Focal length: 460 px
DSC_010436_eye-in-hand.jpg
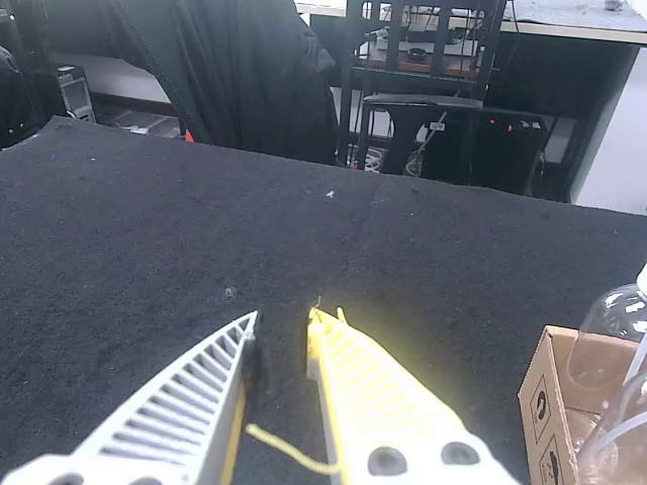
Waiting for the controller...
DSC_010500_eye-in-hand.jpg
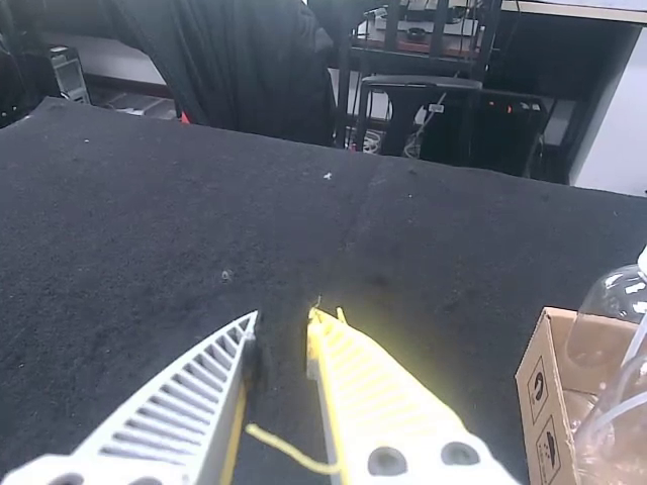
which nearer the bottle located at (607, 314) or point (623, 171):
The bottle located at (607, 314).
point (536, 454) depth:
22.5 centimeters.
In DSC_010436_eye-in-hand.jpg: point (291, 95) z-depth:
95.3 centimeters.
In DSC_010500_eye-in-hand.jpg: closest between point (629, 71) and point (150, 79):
Point (629, 71).
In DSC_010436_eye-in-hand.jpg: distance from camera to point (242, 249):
37.9 centimeters.
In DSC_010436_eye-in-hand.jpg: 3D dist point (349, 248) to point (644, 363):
22.2 centimeters.
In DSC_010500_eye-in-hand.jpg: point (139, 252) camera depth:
37.0 centimeters.
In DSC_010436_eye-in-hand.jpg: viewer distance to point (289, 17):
89.2 centimeters.
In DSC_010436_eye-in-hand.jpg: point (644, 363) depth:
19.3 centimeters.
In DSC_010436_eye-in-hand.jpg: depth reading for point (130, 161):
49.4 centimeters.
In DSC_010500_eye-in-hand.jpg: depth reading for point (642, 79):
139.5 centimeters.
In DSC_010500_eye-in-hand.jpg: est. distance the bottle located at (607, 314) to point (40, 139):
55.5 centimeters.
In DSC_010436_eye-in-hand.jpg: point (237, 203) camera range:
43.3 centimeters.
